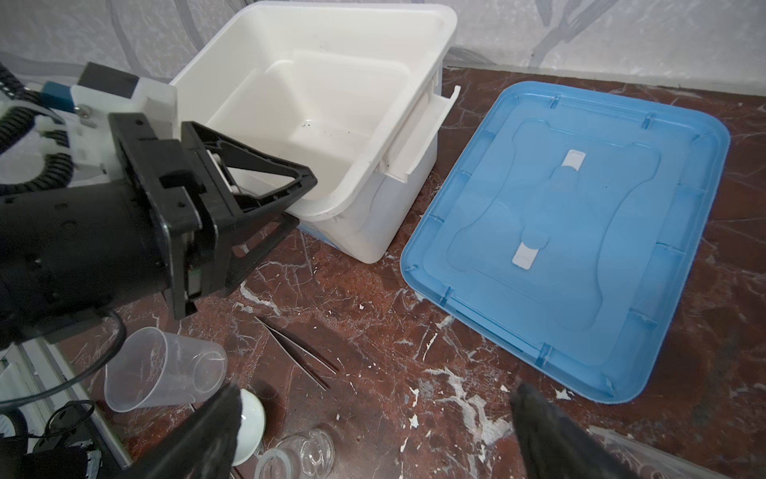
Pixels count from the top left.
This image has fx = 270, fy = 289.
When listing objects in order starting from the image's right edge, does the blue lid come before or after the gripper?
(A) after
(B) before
B
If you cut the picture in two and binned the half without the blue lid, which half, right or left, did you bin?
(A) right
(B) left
B
